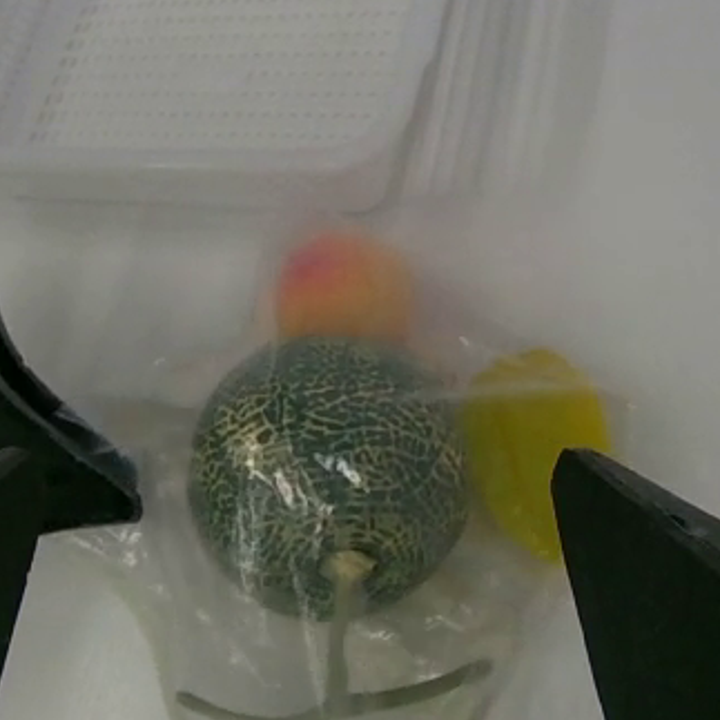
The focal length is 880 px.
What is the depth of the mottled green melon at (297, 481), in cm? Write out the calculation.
Real size ≈ 11.1 cm
Edge pixels: (193, 507), (462, 442)
Size in the image = √((462 - 193)² + (507 - 442)²) = 277 px
Depth = focal length × real size / size in the image = 880 × 11.1 / 277 = 35.3 cm
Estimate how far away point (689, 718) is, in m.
0.098
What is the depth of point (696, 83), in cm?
46.7
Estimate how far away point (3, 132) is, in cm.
59.5
